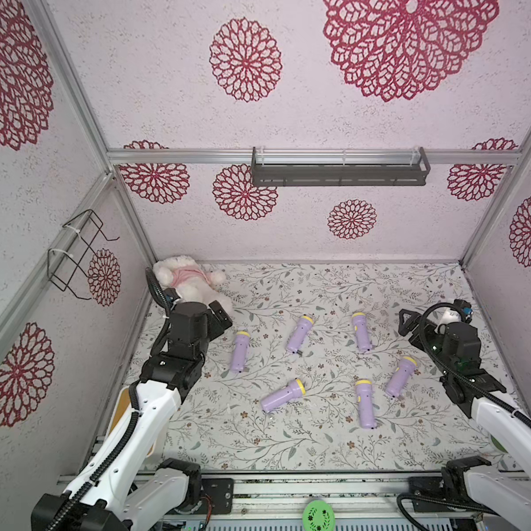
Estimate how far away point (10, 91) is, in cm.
64.3
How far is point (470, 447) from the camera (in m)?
0.831
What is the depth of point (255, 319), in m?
1.078
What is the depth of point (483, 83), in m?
0.817
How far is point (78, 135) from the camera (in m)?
0.860
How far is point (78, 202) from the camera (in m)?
0.853
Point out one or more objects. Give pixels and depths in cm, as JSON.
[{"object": "purple flashlight", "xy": [298, 389], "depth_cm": 88.5}, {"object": "green tape roll front", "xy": [317, 515], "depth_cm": 69.2}, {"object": "purple flashlight", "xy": [359, 320], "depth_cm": 102.6}]
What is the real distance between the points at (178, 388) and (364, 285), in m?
0.792
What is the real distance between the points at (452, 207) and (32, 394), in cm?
126.1
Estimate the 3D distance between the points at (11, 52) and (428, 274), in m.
1.249
